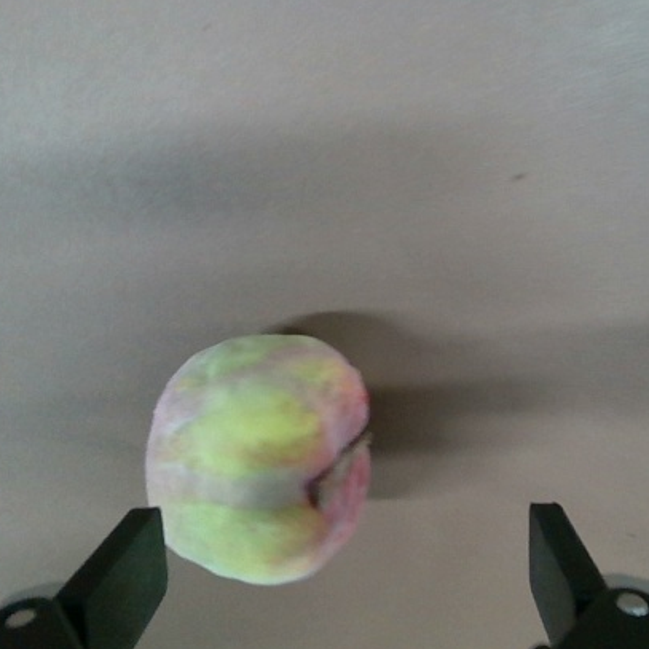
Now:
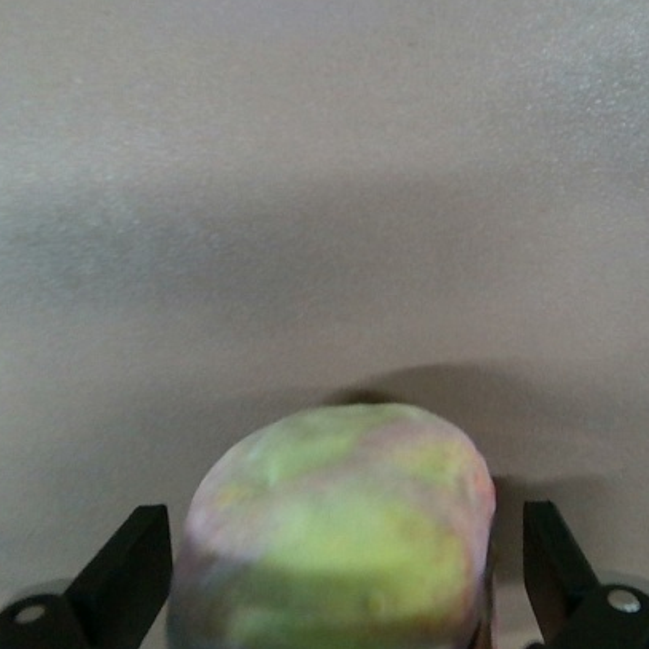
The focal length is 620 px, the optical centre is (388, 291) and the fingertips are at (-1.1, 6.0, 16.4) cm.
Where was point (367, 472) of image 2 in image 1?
[266, 373]
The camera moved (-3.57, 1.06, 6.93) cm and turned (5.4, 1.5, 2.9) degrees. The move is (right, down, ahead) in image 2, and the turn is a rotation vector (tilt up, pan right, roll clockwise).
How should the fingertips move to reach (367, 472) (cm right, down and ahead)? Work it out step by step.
Match in image 1: (266, 373)
Lens distortion: small
Without the rotation = (266, 373) rotated by (-5.4, -1.5, -2.9) degrees = (253, 441)
Shift in x = 253 − 367 = -114 px
Pixels from centre = 253 − 388 = -135 px
Depth = (focal length × move right − pixels from centre × move ahead) ÷ shift = (620 × (-3.57) − (-135) × 6.93) ÷ (-114) = (-2213.4 − (-935.55)) ÷ (-114) = -1277.85 ÷ (-114) = 11.2 cm
Right of the camera = (x − centre x) × depth ÷ focal length = (367 − 388) × 11.2 ÷ 620 = -0.4 cm
Down from the camera = (y − centre y) × depth ÷ focal length = (472 − 291) × 11.2 ÷ 620 = 3.3 cm
Offset = (right, down, depth) − fingertips = (-0.4, 3.3, 11.2) − (-1.1, 6.0, 16.4) = (0.7, -2.7, -5.2) cm
Would closing now pinch that exact spot? no
